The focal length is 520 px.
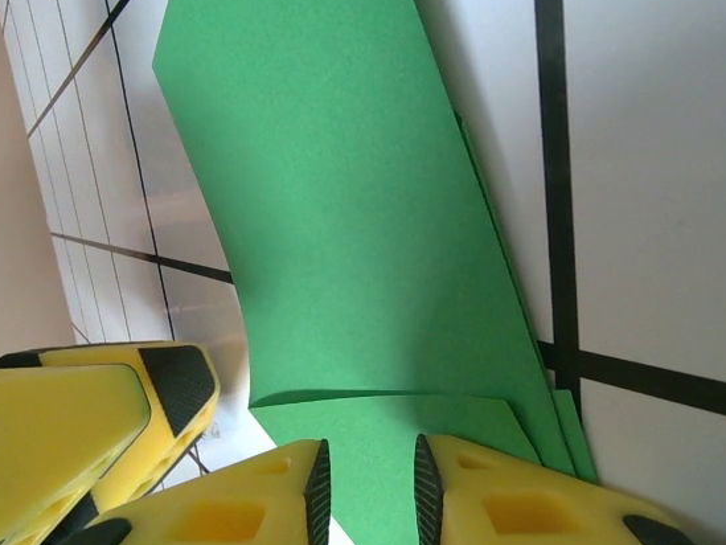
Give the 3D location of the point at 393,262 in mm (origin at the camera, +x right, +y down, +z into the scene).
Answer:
(6, -2, 96)

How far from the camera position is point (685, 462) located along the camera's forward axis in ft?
0.20

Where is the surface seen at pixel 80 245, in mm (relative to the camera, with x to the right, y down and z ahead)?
(-221, -21, 405)

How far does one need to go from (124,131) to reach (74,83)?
9.9 centimetres

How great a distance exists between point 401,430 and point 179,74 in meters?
0.12

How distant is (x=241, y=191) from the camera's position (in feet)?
0.45

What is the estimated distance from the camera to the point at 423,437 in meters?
0.09

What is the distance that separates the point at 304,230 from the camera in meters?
0.12

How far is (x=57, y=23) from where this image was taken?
0.30 m

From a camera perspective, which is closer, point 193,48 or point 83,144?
point 193,48

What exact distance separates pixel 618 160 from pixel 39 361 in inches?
6.47

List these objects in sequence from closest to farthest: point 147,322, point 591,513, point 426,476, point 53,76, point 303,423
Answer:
point 591,513 → point 426,476 → point 303,423 → point 147,322 → point 53,76

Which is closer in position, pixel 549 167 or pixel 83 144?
pixel 549 167

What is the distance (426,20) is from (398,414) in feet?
0.23

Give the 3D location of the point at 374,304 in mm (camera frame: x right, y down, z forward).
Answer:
(2, 6, 103)

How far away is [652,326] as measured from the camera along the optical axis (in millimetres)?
62

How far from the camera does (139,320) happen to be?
29.1 cm

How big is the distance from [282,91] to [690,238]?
8.4 cm

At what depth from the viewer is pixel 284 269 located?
0.13 metres

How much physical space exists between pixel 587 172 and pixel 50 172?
499mm

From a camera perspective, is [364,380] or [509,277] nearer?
[509,277]

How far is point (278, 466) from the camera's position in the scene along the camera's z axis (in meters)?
0.08

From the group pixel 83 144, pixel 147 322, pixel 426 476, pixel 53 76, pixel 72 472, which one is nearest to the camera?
pixel 426 476
